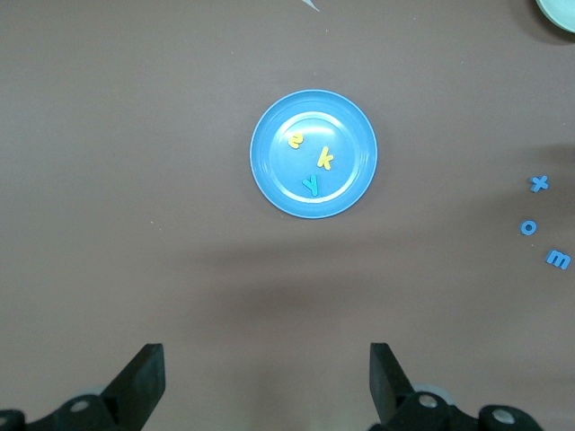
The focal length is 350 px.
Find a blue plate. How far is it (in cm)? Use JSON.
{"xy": [314, 153], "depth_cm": 55.7}
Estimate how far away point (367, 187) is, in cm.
54.7
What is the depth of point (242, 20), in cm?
53.3
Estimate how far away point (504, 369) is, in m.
0.622
